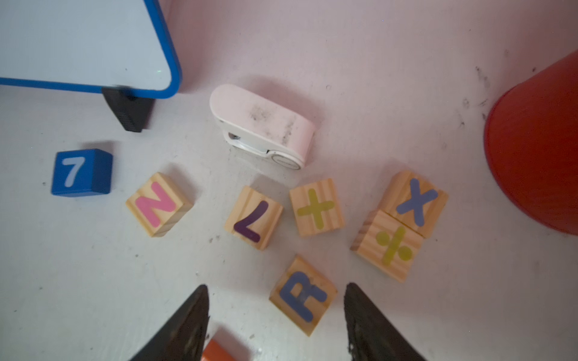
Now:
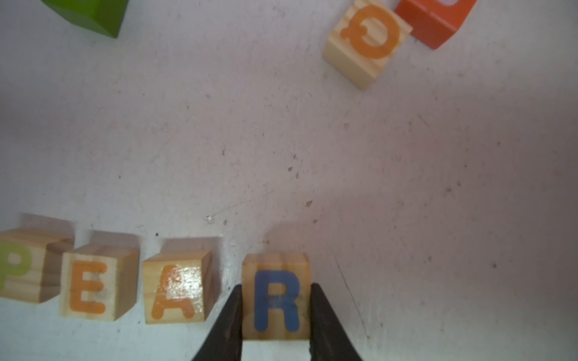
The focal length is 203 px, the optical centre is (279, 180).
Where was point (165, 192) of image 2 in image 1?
out of view
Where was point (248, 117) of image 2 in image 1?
out of view
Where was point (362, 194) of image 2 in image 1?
out of view
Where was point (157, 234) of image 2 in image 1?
out of view
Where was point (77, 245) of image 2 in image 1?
out of view
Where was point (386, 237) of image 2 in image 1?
out of view
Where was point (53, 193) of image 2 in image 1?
out of view
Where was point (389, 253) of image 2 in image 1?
out of view
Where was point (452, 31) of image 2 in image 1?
out of view
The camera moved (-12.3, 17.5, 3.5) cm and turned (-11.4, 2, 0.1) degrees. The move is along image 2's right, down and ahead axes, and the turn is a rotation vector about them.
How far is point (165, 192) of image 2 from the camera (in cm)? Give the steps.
In image 1: out of view, so can't triangulate
Depth by eye ≈ 11.5 cm
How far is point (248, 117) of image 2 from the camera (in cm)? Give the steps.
In image 1: out of view, so can't triangulate
Depth by eye ≈ 11.4 cm
